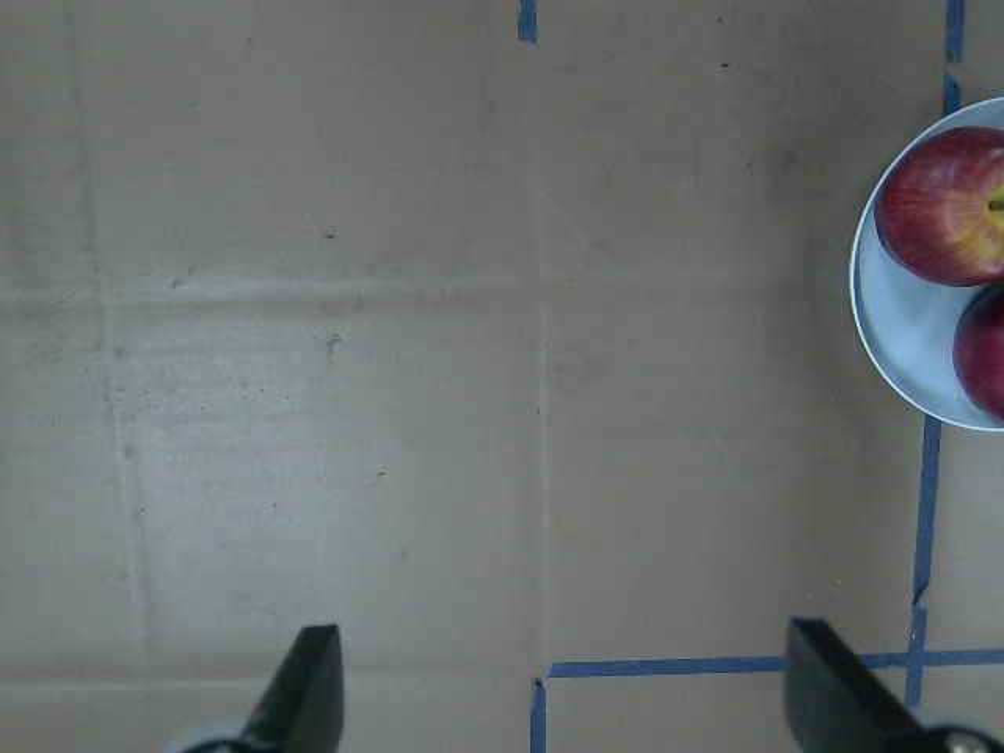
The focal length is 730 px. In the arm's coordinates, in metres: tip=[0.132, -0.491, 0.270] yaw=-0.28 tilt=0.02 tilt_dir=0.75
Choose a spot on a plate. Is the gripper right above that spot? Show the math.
Plate: at (907, 314)
Spot straight below the gripper: (524, 438)
Gap right in the picture: about 0.219 m
Gap up in the picture: about 0.067 m
Picture right, in the arm's axes = (cos(yaw), sin(yaw)) = (cos(-0.28), sin(-0.28)) = (0.961, -0.276)
Picture up, in the arm's axes = (-sin(yaw), cos(yaw)) = (0.276, 0.961)
Move = gap right * picture right + gap up * picture up = 0.219 * (0.961, -0.276) + 0.067 * (0.276, 0.961) = (0.229, 0.004) m
Goal = tip + move = (0.132, -0.491) + (0.229, 0.004) = (0.361, -0.487) m
Distance to move = sqrt(0.229^2 + 0.004^2) = 0.229 m
Lined up (within 0.02 m)? 0.229 >= 0.02, so no
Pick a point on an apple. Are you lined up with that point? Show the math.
Apple: at (938, 207)
Spot straight below the gripper: (524, 438)
Gap right in the picture: about 0.196 m
Gap up in the picture: about 0.118 m
Picture right, in the arm's axes = (cos(yaw), sin(yaw)) = (cos(-0.28), sin(-0.28)) = (0.961, -0.276)
Picture up, in the arm's axes = (-sin(yaw), cos(yaw)) = (0.276, 0.961)
Move = gap right * picture right + gap up * picture up = 0.196 * (0.961, -0.276) + 0.118 * (0.276, 0.961) = (0.221, 0.059) m
Goal = tip + move = (0.132, -0.491) + (0.221, 0.059) = (0.353, -0.432) m
Distance to move = sqrt(0.221^2 + 0.059^2) = 0.229 m
Lined up (within 0.02 m)? 0.229 >= 0.02, so no
